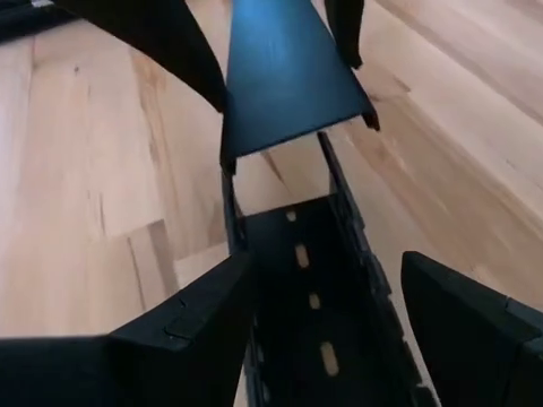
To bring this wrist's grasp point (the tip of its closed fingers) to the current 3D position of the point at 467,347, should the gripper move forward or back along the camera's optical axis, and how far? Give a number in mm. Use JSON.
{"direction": "back", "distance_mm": 38}

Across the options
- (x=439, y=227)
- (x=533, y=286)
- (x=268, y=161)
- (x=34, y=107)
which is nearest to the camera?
(x=533, y=286)

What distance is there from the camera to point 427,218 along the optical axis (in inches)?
7.00

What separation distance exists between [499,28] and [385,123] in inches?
5.54

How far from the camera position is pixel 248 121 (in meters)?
0.125

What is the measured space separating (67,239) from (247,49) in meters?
0.146

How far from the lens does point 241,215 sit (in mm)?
199

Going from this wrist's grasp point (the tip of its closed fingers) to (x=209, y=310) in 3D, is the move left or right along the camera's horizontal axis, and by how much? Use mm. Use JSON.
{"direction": "left", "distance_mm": 30}

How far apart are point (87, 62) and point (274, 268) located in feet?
0.941

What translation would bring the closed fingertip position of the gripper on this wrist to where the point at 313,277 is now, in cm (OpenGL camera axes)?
(0.2, -1.4, -6.2)

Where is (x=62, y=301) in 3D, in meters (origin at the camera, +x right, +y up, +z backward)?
(-0.104, -0.049, -0.189)

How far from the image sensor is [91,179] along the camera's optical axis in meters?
0.244

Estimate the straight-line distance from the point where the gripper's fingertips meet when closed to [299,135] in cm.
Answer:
4.2

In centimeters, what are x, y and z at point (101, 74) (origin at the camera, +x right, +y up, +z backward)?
(-14.7, 11.2, -32.9)

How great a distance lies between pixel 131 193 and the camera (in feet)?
0.749

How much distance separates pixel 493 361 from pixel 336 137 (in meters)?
0.177

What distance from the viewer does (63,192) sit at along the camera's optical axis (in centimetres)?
24.0

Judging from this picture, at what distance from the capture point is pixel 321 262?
0.174 meters

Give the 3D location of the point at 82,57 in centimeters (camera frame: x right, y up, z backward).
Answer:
(-17.7, 13.7, -35.6)

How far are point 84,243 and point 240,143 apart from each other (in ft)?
0.454

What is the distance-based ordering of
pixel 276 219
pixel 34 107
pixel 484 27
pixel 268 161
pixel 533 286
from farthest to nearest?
pixel 34 107 → pixel 484 27 → pixel 268 161 → pixel 276 219 → pixel 533 286

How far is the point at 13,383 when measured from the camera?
0.121 feet

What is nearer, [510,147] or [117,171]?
[510,147]

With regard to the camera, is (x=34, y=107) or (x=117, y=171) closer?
(x=117, y=171)

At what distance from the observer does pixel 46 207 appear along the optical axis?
0.768ft

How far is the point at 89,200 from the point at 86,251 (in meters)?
0.038

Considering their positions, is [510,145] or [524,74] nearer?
[510,145]
